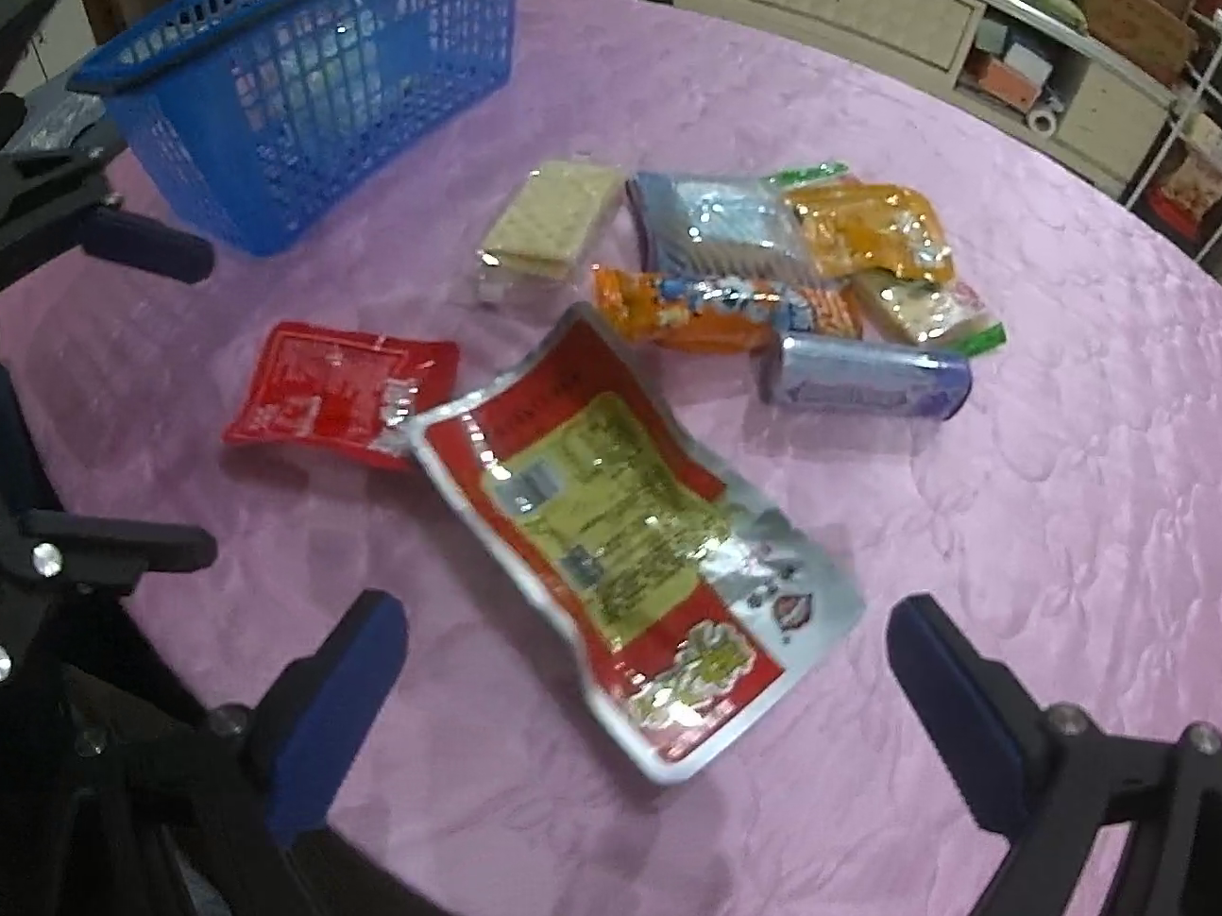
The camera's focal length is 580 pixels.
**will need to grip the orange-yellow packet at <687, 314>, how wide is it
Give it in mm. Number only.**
27

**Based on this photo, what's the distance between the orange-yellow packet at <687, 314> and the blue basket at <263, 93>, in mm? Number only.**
195

